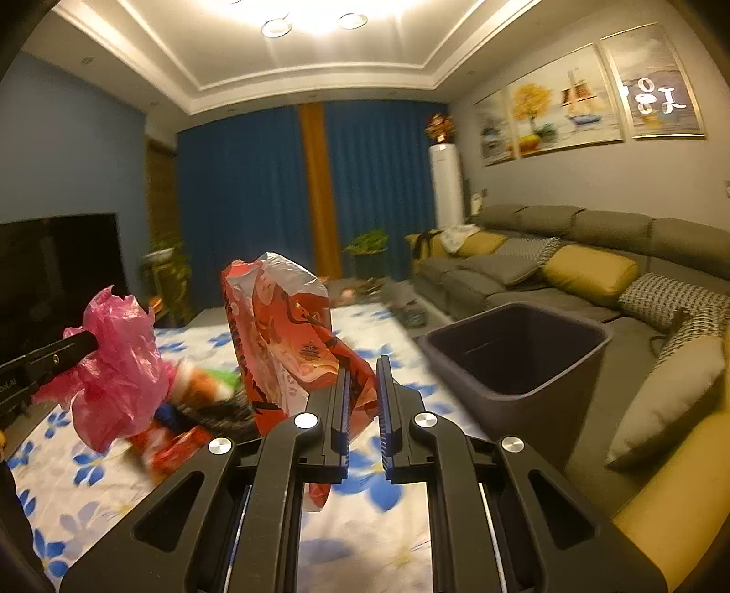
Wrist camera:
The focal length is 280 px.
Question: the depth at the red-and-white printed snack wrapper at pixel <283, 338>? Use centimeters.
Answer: Close to 13.0 centimeters.

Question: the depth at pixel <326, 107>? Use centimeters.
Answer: Close to 296.4 centimeters.

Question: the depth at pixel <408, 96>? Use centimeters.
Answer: Close to 293.6 centimeters.

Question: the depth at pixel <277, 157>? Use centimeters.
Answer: Close to 303.2 centimeters.

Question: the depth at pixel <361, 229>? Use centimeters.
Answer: Close to 342.3 centimeters.

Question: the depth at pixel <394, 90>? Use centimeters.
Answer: Close to 275.2 centimeters.

